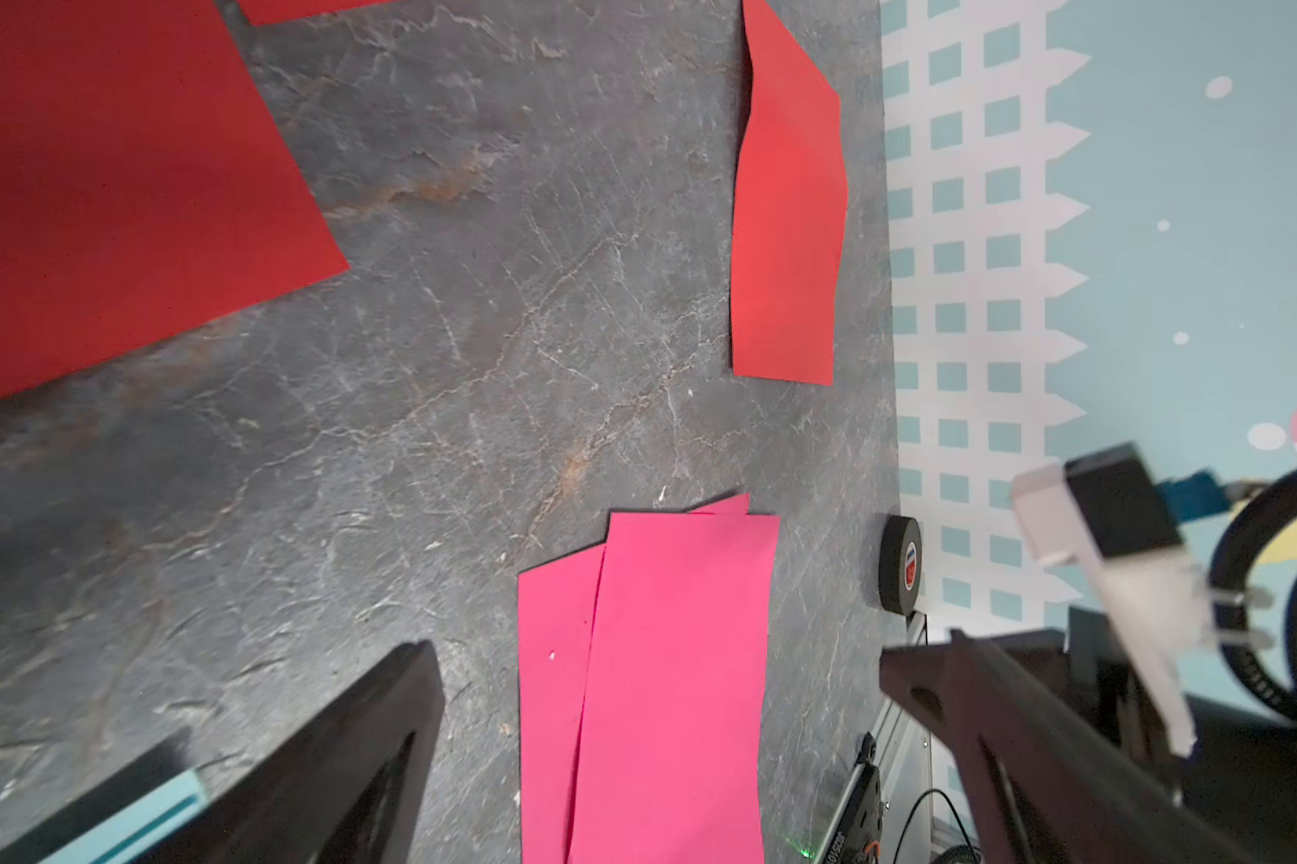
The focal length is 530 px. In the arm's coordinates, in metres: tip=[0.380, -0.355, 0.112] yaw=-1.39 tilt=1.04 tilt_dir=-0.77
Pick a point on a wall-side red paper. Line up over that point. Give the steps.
Wall-side red paper: at (787, 208)
Going straight down, the gripper lands at: (416, 580)
Gap right in the picture ≈ 0.223 m
Gap up in the picture ≈ 0.164 m
Picture right, in the arm's axes = (cos(yaw), sin(yaw)) = (cos(-1.39), sin(-1.39)) = (0.180, -0.984)
Picture up, in the arm's axes = (-sin(yaw), cos(yaw)) = (0.984, 0.180)
Move = gap right · picture right + gap up · picture up = 0.223 · (0.180, -0.984) + 0.164 · (0.984, 0.180) = (0.202, -0.190) m
New position = tip + move = (0.380, -0.355) + (0.202, -0.190) = (0.582, -0.545) m
Distance to move = √(0.202² + (-0.190)²) = 0.277 m
Already lined up (within 0.02 m)? 0.277 ≥ 0.02, so no
